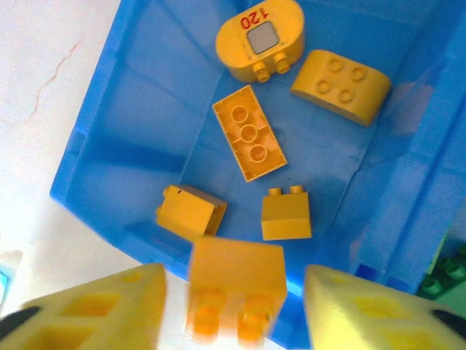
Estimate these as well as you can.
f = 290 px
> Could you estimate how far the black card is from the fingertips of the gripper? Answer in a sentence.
I don't see a black card.
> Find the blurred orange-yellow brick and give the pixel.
(234, 281)
